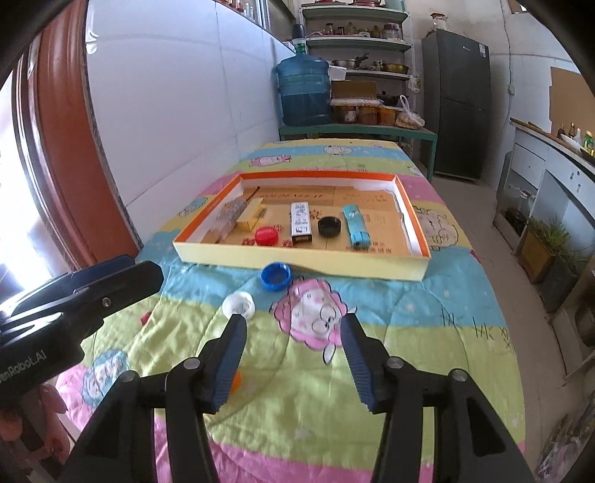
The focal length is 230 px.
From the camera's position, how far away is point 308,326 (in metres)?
0.195

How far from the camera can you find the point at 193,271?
0.262 metres

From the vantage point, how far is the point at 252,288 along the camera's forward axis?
0.775ft

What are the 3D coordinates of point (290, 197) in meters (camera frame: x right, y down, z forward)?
(-0.007, -0.107, 0.380)

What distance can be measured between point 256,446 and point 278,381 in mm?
56

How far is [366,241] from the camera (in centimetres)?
25.8

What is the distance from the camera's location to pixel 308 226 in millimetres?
286

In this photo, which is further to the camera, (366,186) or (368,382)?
(366,186)

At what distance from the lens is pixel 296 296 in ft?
0.726

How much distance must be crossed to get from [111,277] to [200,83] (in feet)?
1.785

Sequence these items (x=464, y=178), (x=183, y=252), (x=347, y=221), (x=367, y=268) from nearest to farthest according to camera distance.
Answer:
(x=367, y=268), (x=183, y=252), (x=347, y=221), (x=464, y=178)

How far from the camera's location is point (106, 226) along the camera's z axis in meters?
0.248

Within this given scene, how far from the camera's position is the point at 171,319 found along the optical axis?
211mm

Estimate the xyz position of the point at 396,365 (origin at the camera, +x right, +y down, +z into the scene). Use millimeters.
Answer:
(38, 40, 73)

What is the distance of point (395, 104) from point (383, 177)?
201.5 cm

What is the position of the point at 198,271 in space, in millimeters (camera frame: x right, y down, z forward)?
(-118, 15, 261)

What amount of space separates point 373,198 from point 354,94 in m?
0.983

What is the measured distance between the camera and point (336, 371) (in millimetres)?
161

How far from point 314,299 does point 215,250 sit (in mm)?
124

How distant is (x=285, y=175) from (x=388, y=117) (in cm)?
92.4

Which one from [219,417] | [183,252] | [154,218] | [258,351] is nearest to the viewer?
[219,417]

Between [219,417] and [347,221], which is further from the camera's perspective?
[347,221]

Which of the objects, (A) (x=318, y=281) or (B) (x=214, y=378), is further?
(A) (x=318, y=281)
